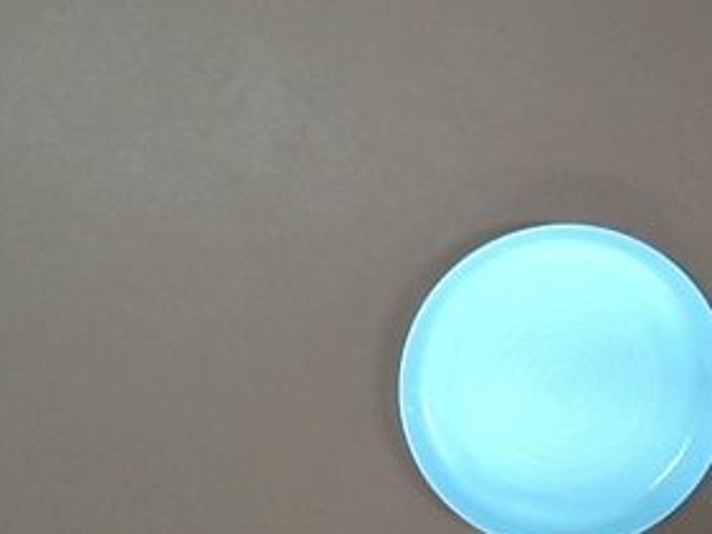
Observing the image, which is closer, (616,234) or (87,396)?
(616,234)

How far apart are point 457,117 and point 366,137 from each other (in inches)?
2.06

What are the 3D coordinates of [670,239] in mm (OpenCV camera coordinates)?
(179, -17, 545)

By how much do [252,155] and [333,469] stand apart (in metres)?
0.185

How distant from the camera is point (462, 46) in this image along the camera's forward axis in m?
0.561

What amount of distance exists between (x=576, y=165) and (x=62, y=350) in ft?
1.026

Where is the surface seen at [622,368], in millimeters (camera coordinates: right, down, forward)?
(152, 58, 546)

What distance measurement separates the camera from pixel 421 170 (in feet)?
1.853

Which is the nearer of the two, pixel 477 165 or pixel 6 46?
pixel 477 165

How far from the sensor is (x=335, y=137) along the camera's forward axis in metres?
0.571

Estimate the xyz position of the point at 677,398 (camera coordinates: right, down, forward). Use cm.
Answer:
(18.4, 7.5, 54.0)

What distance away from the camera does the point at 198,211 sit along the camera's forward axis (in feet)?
1.911

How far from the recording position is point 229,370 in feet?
1.909

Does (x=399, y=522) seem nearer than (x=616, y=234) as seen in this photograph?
No

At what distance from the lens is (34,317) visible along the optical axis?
59.7 centimetres

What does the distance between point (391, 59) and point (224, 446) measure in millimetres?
241

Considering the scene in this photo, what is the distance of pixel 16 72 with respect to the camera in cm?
59.6

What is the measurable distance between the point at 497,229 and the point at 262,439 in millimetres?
183

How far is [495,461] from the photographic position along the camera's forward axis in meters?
0.555

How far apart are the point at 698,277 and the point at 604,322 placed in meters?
0.060

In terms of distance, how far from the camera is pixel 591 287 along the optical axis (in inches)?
21.54
